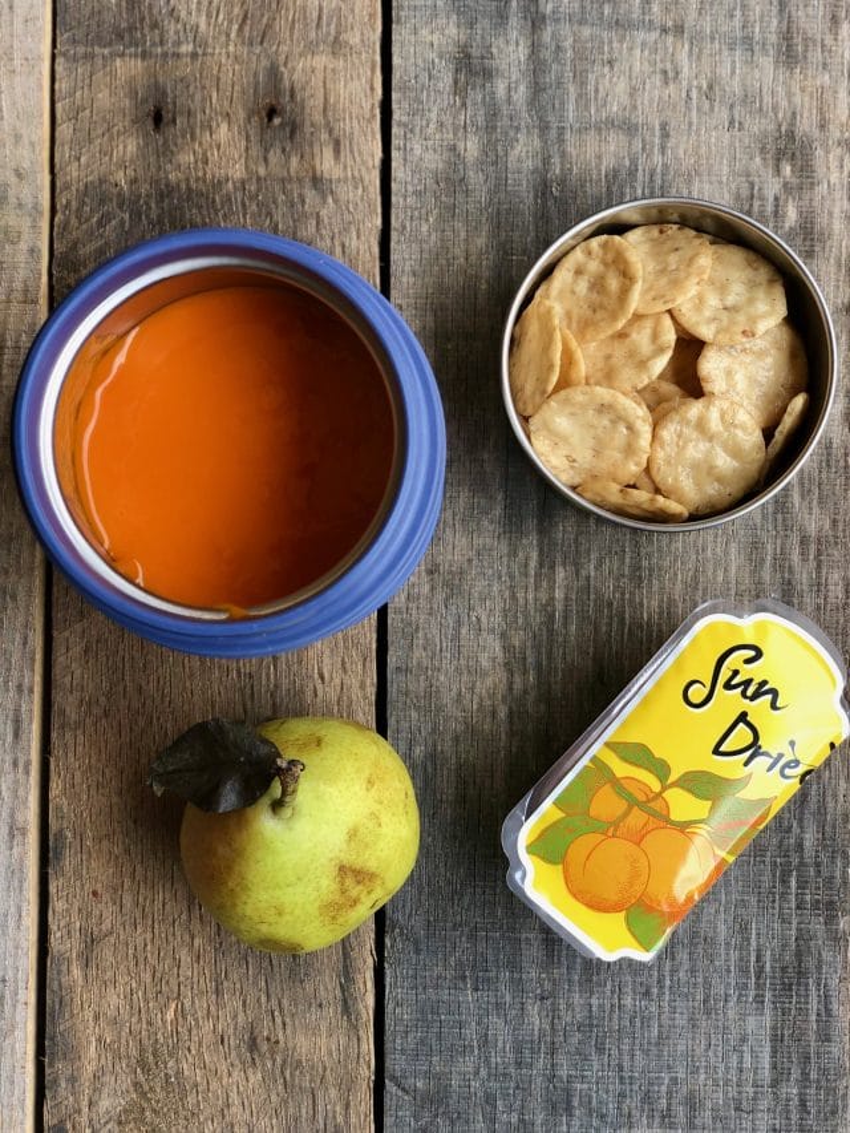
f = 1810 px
**Question:** Estimate depth: the round cracker at [591, 435]. Measure in mm. Reply in plain English.
**Answer:** I'd estimate 536 mm.

**Question:** How much is the width of the stainless steel container at [797, 308], in mm? Reply in plain English.
**Answer:** Probably around 96 mm.

**Question:** For my lab report, what is the width of the green pear, in mm? Reply in plain English.
**Answer:** About 68 mm, judging by the image.

**Question:** Please work out how wide the round cracker at [591, 435] is. Measure in mm. Reply in plain English.
**Answer:** About 36 mm across.

**Question:** Checking: how far is the stainless steel container at [797, 308] from my camera right now, in mm? Reply in plain English.
**Answer:** Roughly 546 mm.

